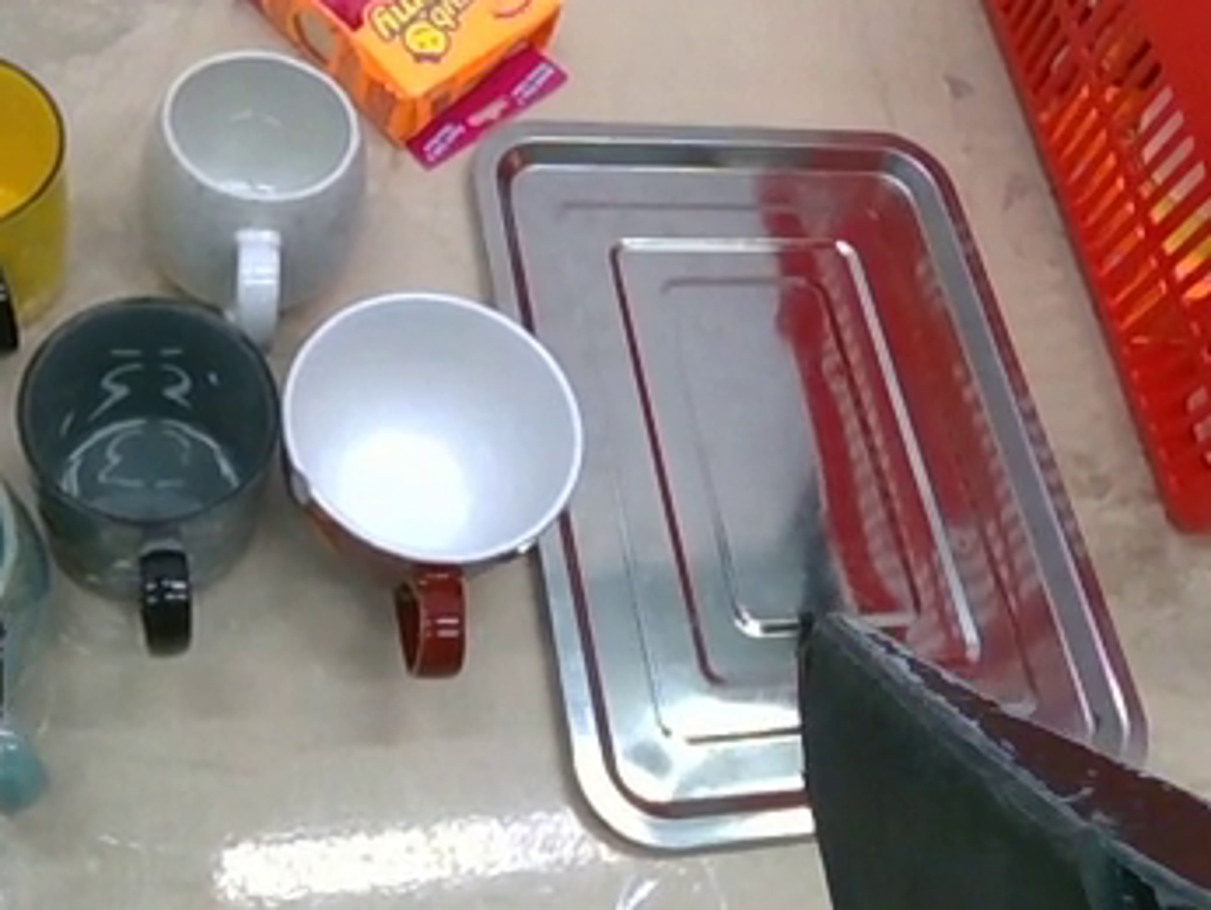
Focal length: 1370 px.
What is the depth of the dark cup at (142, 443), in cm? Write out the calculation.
Actual span ≈ 10.8 cm
Opposite edges: (68, 571), (217, 317)
Apparent span = sqrt((217 - 68)^2 + (571 - 317)^2) = 294 px
Depth = focal length * actual span / apparent span = 1370 * 10.8 / 294 = 50.3 cm
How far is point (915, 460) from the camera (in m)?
0.634
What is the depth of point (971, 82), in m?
0.764
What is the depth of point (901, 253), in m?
0.691
